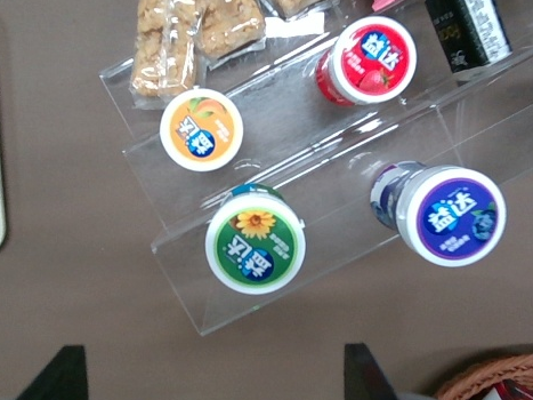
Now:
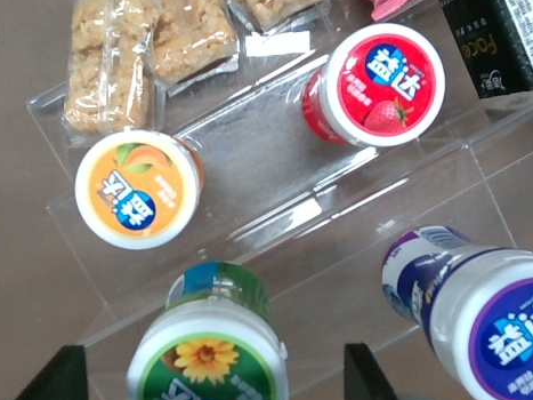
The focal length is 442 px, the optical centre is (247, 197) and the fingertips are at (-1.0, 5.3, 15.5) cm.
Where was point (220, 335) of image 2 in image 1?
[264, 209]
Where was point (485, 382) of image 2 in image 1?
[426, 242]
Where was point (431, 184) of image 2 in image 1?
[408, 132]
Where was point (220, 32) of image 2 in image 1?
[254, 19]
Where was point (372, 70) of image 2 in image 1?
[365, 49]
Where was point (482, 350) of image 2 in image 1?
[424, 222]
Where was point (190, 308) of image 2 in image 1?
[244, 195]
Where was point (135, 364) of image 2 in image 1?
[212, 225]
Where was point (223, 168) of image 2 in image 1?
[255, 123]
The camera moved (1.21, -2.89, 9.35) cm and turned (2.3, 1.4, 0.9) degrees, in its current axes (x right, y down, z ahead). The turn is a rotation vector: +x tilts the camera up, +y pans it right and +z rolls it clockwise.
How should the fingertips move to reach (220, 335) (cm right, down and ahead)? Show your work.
Match in image 1: (264, 209)
Lens distortion: small
Corrected for the turn = (264, 209) rotated by (-2.3, -1.4, -0.9) degrees = (254, 227)
Shift in y = 227 - 335 = -108 px
Pixels from centre = 227 - 197 = 30 px
Depth = (focal length · move down - pixels from centre · move ahead) / shift = (442 · (-2.89) - 30 · 9.35) / (-108) = (-1277.38 - 280.5) / (-108) = -1557.88 / (-108) = 14.4 cm
Right of the camera = (x - centre x) · depth / focal length = (220 - 247) · 14.4 / 442 = -0.9 cm
Down from the camera = (y - centre y) · depth / focal length = (335 - 197) · 14.4 / 442 = 4.5 cm
Offset = (right, down, depth) - fingertips = (-0.9, 4.5, 14.4) - (-1.0, 5.3, 15.5) = (0.1, -0.8, -1.1) cm
If I closed now, would that point be between the fingertips? yes
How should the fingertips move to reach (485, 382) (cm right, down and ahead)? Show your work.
Match in image 1: (426, 242)
Lens distortion: small
Corrected for the turn = (426, 242) rotated by (-2.3, -1.4, -0.9) degrees = (415, 257)
Shift in y = 257 - 382 = -125 px
Pixels from centre = 257 - 197 = 60 px
Depth = (focal length · move down - pixels from centre · move ahead) / shift = (442 · (-2.89) - 60 · 9.35) / (-125) = (-1277.38 - 561) / (-125) = -1838.38 / (-125) = 14.7 cm
Right of the camera = (x - centre x) · depth / focal length = (485 - 247) · 14.7 / 442 = 7.9 cm
Down from the camera = (y - centre y) · depth / focal length = (382 - 197) · 14.7 / 442 = 6.2 cm
Offset = (right, down, depth) - fingertips = (7.9, 6.2, 14.7) - (-1.0, 5.3, 15.5) = (8.9, 0.9, -0.8) cm
If I closed now, would that point be between the fingertips? no
